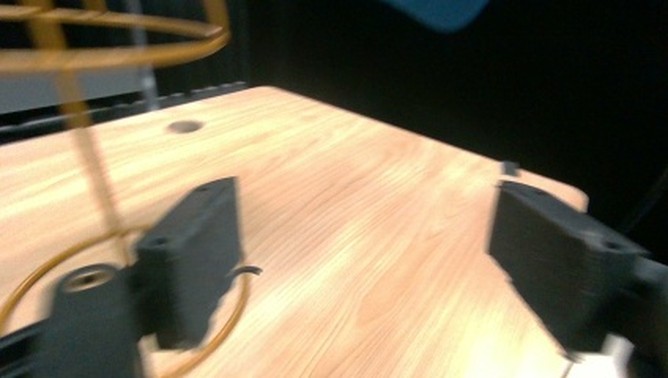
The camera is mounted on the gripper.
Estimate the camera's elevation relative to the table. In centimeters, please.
21.1 centimetres
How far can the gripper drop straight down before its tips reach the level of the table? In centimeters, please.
14.6 centimetres
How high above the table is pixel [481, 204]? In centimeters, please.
0.0 centimetres
